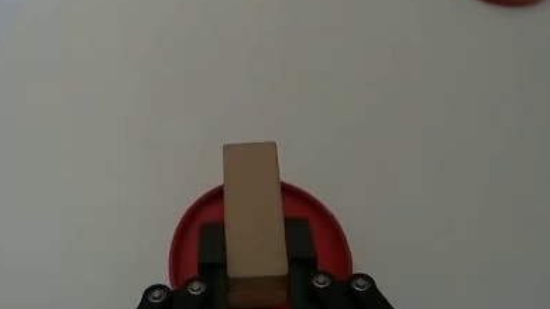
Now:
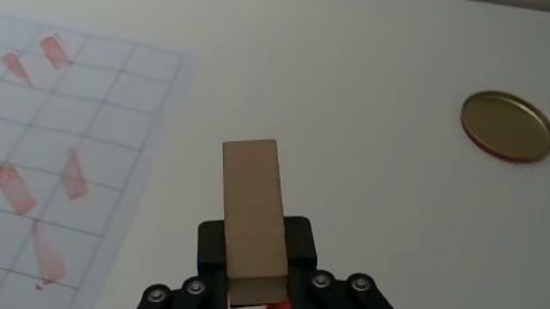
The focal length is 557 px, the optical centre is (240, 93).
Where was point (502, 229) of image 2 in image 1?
[489, 91]
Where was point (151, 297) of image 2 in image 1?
on the gripper
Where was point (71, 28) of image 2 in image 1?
out of view
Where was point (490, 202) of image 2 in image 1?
[472, 58]
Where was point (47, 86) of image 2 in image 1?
out of view
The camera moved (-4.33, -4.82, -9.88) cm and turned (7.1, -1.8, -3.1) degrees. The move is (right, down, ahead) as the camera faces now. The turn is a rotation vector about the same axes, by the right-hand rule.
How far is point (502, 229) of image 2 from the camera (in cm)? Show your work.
Same point in image 1: (489, 91)
Lens distortion: small
With the camera's turn undone = (489, 91) rotated by (-7.1, 1.8, 3.1) degrees = (510, 175)
Parallax in y = 175 − 229 = -54 px
Pixels from centre = 175 − 93 = 82 px
Depth = (focal length × move down − pixels from centre × move ahead) ÷ parallax = (557 × (-4.82) − 82 × (-9.88)) ÷ (-54) = (-2684.74 − (-810.16)) ÷ (-54) = -1874.58 ÷ (-54) = 34.7 cm
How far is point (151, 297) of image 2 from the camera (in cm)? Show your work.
Same point in image 1: it moves with the camera, so can't triangulate
Depth ≈ 14.9 cm
